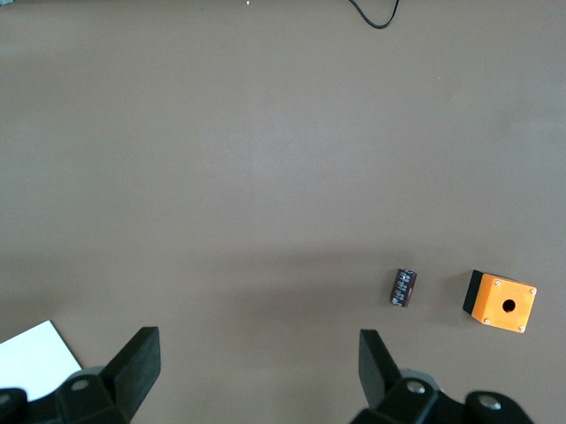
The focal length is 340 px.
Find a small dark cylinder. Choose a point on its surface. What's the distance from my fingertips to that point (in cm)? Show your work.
Where the fingertips would meet: at (262, 337), depth: about 16.4 cm
Small dark cylinder: at (404, 288), depth: about 58.4 cm
Forward = object depth - fingertip depth = 58.4 - 16.4 = 42.0 cm
Right of the fingertips: about 21.5 cm
Down from the fingertips: about 6.9 cm
Distance = sqrt(forward^2 + right^2 + down^2) = sqrt(42.0^2 + 21.5^2 + 6.9^2) = 47.7 cm
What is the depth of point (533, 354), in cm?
60.8
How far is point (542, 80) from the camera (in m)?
0.578
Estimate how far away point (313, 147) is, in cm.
59.4
